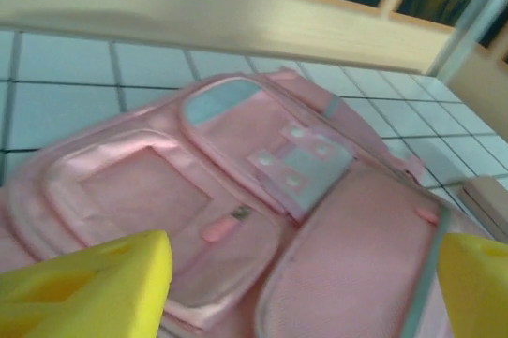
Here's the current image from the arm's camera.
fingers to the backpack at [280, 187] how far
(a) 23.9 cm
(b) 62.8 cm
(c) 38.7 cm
a
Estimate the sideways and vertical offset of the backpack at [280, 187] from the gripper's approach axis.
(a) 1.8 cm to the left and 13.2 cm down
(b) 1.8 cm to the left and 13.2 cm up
a
